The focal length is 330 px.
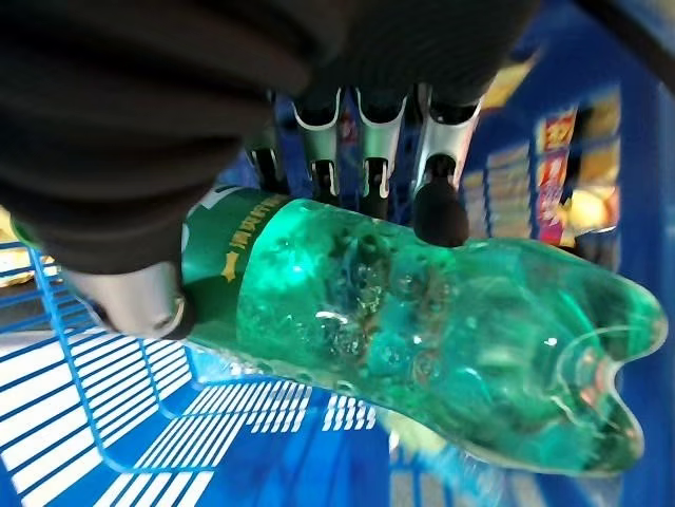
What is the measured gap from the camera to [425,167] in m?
0.117

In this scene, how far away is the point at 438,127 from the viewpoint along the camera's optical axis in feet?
0.351

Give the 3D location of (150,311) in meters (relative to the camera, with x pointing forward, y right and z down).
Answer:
(0.079, -0.041, 0.010)

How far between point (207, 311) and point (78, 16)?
0.259 feet

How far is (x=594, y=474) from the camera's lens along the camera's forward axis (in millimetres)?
84

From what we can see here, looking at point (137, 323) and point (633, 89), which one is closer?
point (137, 323)

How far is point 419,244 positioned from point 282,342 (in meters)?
0.051

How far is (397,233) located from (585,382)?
0.201 ft

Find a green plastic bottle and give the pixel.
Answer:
[422, 338]

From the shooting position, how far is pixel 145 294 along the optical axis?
0.242 feet

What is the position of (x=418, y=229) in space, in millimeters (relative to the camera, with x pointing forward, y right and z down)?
(102, 30, -12)

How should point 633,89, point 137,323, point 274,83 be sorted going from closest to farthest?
point 274,83
point 137,323
point 633,89

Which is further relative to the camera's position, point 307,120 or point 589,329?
point 307,120

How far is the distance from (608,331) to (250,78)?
0.323ft

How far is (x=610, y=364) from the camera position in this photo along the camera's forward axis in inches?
3.26

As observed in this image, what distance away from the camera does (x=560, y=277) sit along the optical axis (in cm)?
8.9

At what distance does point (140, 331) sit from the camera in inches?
3.29

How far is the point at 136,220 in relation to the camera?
0.180 feet
